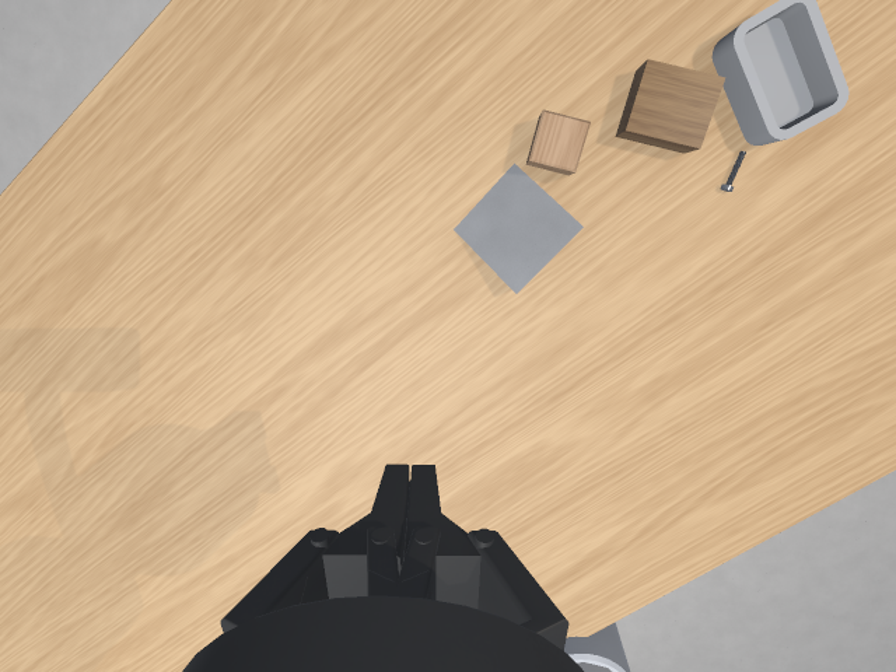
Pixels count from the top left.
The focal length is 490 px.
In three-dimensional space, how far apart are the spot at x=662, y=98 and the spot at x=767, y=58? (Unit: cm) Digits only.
7.5

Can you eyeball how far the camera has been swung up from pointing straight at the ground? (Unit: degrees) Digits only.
15

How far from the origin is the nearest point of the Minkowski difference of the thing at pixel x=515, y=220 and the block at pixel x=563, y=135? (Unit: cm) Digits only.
0.4

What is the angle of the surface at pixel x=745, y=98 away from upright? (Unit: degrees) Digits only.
0

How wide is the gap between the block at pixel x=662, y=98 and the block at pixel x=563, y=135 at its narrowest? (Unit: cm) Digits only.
2.2

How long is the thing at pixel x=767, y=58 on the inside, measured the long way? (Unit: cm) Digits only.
6.1

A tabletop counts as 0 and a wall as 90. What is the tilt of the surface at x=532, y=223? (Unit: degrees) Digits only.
23

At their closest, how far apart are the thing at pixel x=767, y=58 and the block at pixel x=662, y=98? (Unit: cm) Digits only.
0.9

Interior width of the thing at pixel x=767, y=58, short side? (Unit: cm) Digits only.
3.5

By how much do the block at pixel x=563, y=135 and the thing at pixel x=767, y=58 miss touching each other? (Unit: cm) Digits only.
8.8

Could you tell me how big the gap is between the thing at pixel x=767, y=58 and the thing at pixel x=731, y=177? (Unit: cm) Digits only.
0.7

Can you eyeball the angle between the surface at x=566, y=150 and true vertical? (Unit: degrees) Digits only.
90

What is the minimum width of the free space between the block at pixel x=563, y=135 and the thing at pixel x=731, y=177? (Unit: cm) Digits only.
9.9

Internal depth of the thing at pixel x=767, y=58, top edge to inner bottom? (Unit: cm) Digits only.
2.3

